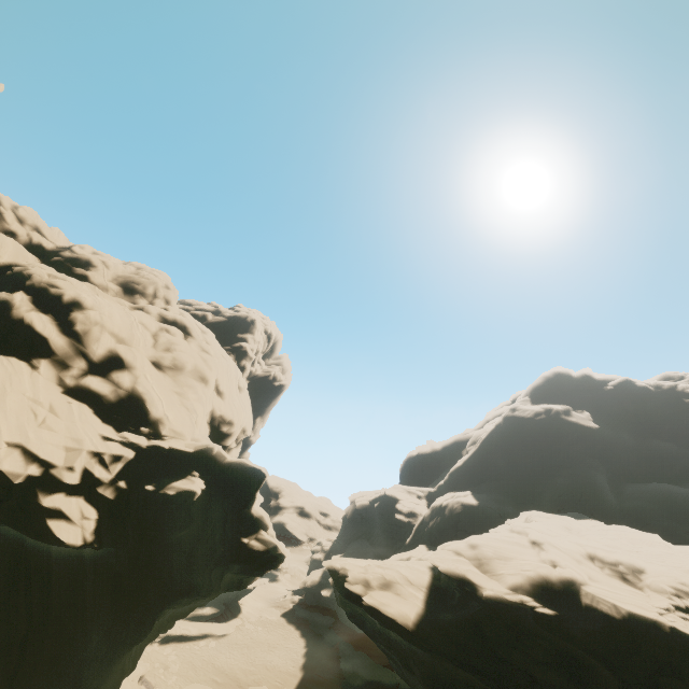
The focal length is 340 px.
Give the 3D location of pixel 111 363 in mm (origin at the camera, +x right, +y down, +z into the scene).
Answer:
(-16237, 1312, 24000)

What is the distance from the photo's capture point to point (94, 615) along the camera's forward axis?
15562 mm

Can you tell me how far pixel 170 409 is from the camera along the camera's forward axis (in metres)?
22.7

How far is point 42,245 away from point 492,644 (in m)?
51.3

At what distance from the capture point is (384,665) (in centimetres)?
3875

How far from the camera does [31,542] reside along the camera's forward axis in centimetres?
1623

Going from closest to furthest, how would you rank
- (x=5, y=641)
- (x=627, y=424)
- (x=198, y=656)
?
(x=5, y=641) → (x=198, y=656) → (x=627, y=424)

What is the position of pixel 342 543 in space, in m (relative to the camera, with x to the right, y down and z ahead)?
(-0.30, 36.41, 63.16)

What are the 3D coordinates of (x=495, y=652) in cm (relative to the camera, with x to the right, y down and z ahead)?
(917, 1869, 2088)

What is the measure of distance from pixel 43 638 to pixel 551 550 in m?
28.7

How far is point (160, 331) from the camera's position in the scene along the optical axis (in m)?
31.1

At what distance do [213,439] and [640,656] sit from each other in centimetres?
3047

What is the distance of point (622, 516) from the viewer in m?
44.3

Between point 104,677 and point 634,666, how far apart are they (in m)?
25.8

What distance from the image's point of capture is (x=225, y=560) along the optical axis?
1841 centimetres

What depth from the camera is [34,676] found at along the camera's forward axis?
13.8 meters

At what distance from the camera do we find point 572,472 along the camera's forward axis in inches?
1944

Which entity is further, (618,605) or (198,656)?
(198,656)

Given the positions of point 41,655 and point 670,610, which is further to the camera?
point 670,610

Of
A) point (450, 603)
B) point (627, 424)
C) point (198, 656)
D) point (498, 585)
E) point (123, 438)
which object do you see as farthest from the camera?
point (627, 424)

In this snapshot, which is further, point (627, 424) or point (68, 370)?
point (627, 424)

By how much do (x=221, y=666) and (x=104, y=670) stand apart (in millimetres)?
30847

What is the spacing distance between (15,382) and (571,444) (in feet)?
213
